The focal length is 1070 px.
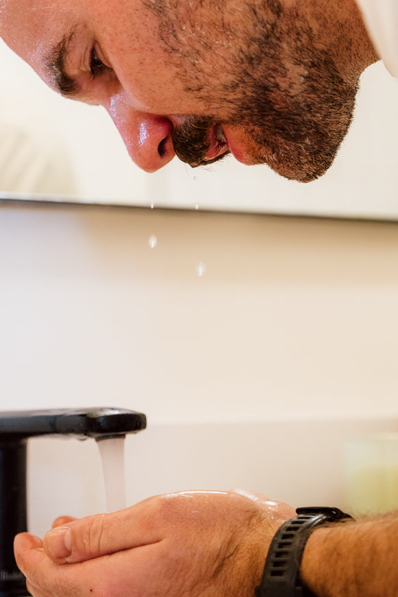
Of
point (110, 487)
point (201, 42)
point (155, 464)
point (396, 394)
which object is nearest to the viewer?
point (201, 42)

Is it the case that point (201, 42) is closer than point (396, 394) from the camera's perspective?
Yes

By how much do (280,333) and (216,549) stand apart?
56 cm

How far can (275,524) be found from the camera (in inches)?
29.5

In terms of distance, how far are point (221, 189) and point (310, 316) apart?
0.68 feet

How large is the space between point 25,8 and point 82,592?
1.47ft

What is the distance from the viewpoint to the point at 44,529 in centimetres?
109

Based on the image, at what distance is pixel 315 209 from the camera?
4.14 ft

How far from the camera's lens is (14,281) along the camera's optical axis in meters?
1.11

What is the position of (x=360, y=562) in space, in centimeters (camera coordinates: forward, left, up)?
(63, -9, -15)

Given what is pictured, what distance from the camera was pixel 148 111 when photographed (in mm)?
881

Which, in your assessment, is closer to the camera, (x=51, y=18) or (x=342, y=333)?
(x=51, y=18)

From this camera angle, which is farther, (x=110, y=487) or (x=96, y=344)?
(x=96, y=344)

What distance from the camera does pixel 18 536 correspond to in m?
0.88

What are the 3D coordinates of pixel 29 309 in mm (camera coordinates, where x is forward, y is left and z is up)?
(1115, 175, -11)

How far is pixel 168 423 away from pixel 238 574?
1.46 ft

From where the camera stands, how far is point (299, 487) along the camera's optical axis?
123cm

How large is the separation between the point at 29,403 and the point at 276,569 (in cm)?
51

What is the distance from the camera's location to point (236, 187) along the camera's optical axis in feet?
3.93

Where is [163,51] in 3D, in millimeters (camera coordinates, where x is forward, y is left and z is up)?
(834, 28, 195)

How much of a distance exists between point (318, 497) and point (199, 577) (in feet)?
1.78

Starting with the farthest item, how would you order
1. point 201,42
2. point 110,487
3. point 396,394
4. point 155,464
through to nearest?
1. point 396,394
2. point 155,464
3. point 110,487
4. point 201,42

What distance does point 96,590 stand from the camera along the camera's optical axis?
757 millimetres
